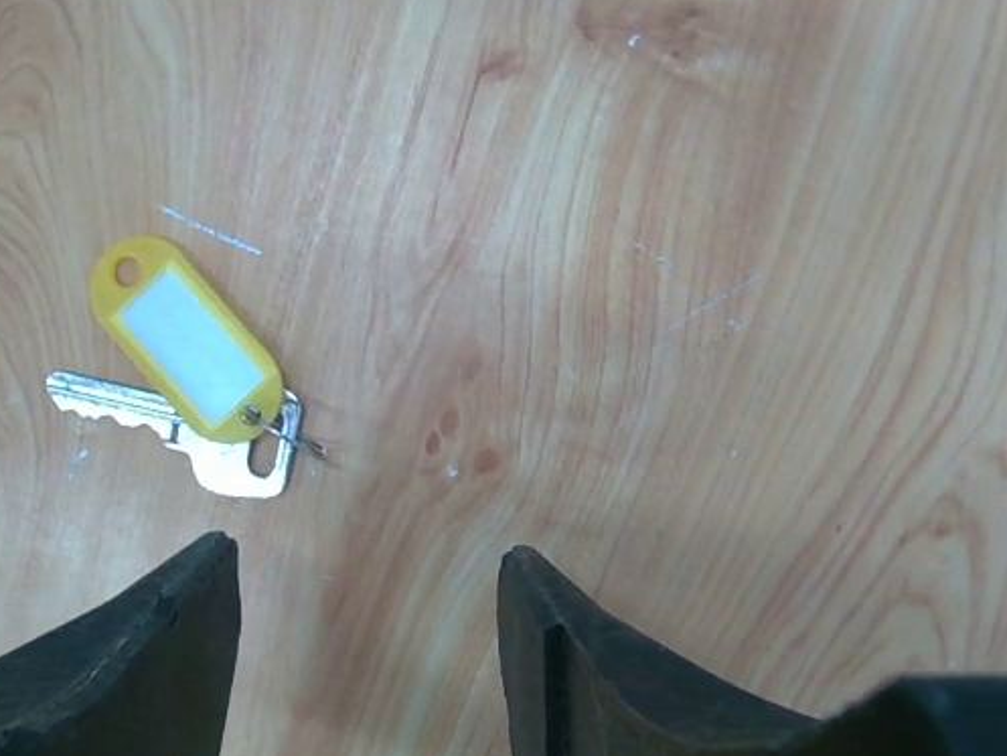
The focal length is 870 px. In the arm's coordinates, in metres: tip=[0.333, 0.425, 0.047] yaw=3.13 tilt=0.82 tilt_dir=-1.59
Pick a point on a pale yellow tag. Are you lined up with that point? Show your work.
Pale yellow tag: at (183, 351)
Where the gripper would land if lowered vertically: (372, 534)
Offset right in the picture ≈ -0.037 m
Offset up in the picture ≈ 0.038 m
Picture right, in the arm's axes = (cos(yaw), sin(yaw)) = (cos(3.13), sin(3.13)) = (-1.000, 0.012)
Picture up, in the arm's axes = (-sin(yaw), cos(yaw)) = (-0.012, -1.000)
Move = offset right × picture right + offset up × picture up = -0.037 × (-1.000, 0.012) + 0.038 × (-0.012, -1.000) = (0.037, -0.038) m
New position = tip + move = (0.333, 0.425) + (0.037, -0.038) = (0.370, 0.387) m
Length of the move = √(0.037² + (-0.038)²) = 0.053 m
Lined up (within 0.02 m)? 0.053 ≥ 0.02, so no
